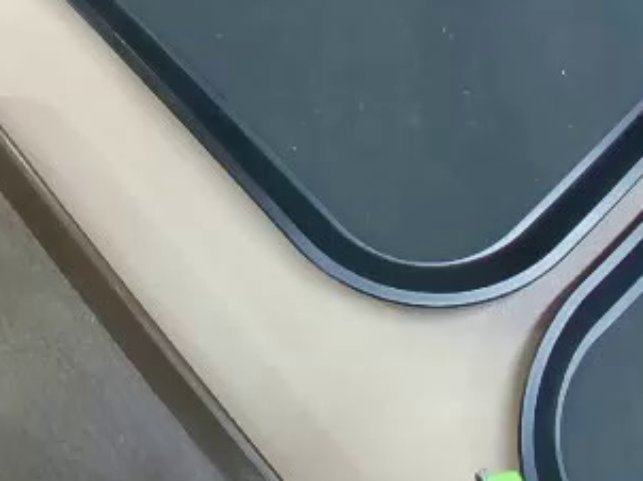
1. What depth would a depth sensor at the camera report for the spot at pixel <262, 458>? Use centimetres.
The depth is 23.4 cm.
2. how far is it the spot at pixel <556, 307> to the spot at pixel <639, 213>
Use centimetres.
approx 4.4 cm
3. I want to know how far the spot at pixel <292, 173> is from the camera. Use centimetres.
Depth: 25.3 cm.
